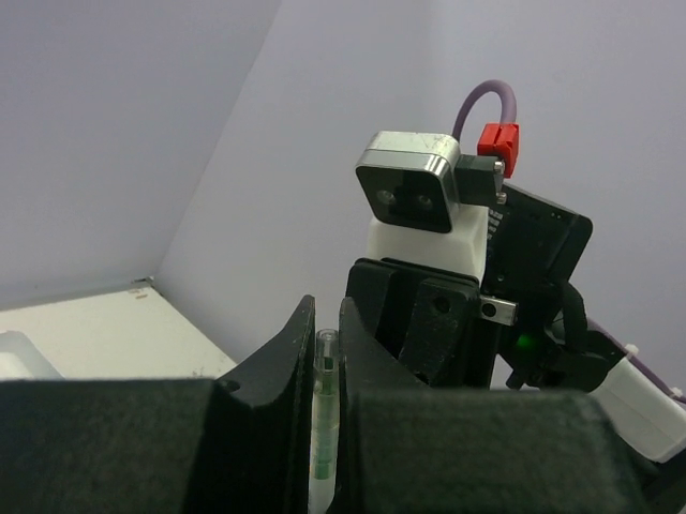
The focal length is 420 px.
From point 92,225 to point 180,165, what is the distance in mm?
200

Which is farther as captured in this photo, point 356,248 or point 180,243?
point 180,243

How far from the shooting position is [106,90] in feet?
2.017

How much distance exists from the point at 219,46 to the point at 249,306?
0.503 m

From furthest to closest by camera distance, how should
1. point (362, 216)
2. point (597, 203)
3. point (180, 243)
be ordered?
point (180, 243)
point (362, 216)
point (597, 203)

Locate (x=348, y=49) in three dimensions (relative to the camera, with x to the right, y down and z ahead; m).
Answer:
(-0.002, -0.394, 0.776)

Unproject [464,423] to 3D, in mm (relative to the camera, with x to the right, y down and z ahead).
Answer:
(9, 13, 34)

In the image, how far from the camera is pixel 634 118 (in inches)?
24.57

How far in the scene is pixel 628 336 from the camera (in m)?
0.646

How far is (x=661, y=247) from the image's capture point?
62.3 centimetres

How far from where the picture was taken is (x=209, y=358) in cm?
81.9

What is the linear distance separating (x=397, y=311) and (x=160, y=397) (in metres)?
0.155

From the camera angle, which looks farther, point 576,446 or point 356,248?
point 356,248

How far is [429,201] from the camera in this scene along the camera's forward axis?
0.585ft

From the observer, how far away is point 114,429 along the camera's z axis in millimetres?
33

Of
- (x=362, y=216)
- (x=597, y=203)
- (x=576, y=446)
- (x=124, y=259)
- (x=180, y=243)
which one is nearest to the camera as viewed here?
(x=576, y=446)

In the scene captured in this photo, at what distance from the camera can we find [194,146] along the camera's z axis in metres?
0.838

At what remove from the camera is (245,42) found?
788 millimetres

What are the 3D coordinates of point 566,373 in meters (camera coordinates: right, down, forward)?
(0.139, 0.073, 0.266)

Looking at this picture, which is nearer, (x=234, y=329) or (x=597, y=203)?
(x=597, y=203)

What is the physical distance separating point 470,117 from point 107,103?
578 millimetres

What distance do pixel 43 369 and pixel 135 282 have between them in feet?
1.235

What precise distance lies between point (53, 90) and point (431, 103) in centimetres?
57.0
